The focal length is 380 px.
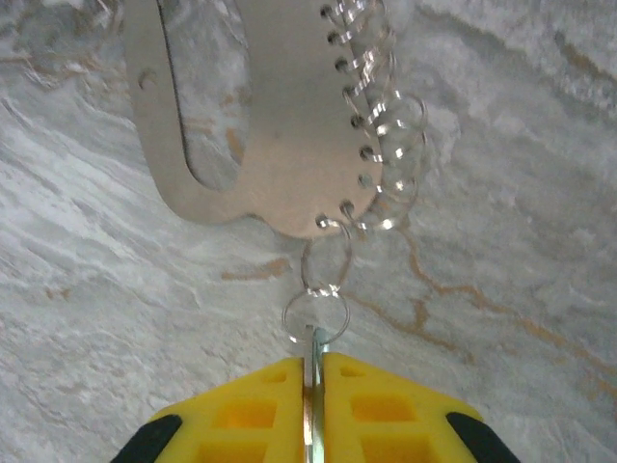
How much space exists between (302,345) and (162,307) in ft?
0.168

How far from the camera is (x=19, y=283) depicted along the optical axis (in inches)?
5.80

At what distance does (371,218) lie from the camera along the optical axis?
0.376 ft

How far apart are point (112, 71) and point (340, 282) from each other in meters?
0.122

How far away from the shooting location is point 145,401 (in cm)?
12.7

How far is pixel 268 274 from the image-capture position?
0.121 m

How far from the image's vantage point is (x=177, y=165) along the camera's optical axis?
0.135 m

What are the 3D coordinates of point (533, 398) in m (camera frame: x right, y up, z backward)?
(0.059, -0.044, -0.099)

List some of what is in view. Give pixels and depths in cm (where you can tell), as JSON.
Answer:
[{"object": "marble table", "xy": [501, 145], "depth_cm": 10.8}, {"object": "keyring", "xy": [328, 290]}, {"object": "small wire ring", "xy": [315, 313]}]

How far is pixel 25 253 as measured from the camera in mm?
148

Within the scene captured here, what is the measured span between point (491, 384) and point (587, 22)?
105mm

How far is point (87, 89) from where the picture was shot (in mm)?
150

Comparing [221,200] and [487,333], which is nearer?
[487,333]

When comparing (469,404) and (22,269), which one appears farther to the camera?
(22,269)

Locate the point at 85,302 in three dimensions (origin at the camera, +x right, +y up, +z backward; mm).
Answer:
(-83, -26, -138)

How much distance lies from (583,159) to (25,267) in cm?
19.6

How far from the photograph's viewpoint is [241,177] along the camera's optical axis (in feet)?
0.419

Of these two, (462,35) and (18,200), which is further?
(18,200)
